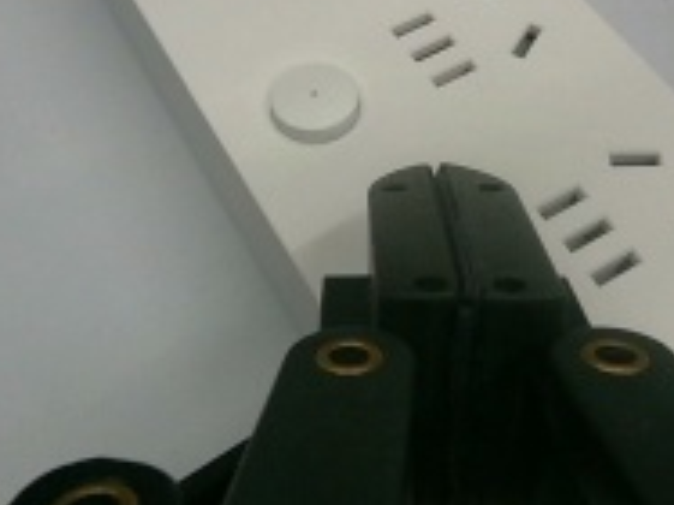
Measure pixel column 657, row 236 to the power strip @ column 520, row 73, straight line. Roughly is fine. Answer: 4 centimeters
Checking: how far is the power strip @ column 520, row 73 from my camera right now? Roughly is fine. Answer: 13 centimeters
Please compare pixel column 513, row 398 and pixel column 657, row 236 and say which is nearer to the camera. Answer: pixel column 513, row 398
